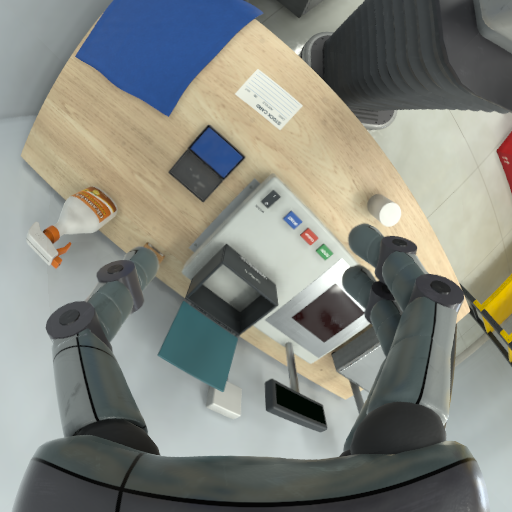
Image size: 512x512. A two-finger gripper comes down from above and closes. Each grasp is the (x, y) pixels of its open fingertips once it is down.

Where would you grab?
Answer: [[375, 223], [393, 197]]

